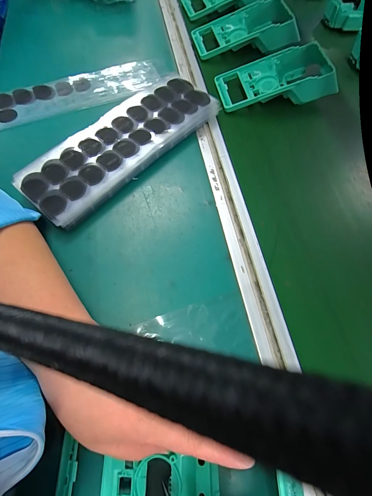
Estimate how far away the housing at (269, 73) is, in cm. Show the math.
Edge pixels: (220, 101), (332, 63)
Real size: about 18.7 cm
Apparent size = sqrt((332 - 220)^2 + (101 - 63)^2) = 118 px
Focal length: about 260 px
Depth = focal length * real size / apparent size = 260 * 18.7 / 118 = 41.2 cm
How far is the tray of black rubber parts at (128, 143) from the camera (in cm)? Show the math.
Edge pixels: (34, 207), (192, 85)
Real size: about 27.1 cm
Apparent size = sqrt((192 - 34)^2 + (207 - 85)^2) = 200 px
Depth = focal length * real size / apparent size = 260 * 27.1 / 200 = 35.2 cm
